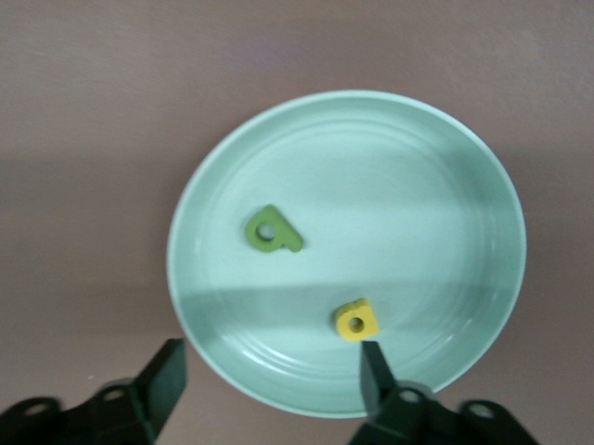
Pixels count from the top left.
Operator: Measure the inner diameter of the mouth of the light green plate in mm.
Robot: 189
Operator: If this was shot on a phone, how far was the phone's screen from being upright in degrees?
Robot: 73
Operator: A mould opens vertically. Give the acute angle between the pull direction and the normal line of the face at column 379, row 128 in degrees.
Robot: 31
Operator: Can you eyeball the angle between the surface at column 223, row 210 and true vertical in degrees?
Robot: 70
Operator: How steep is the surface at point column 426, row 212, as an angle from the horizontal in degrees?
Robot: 3
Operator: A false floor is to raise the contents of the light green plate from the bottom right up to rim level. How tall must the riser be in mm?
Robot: 22
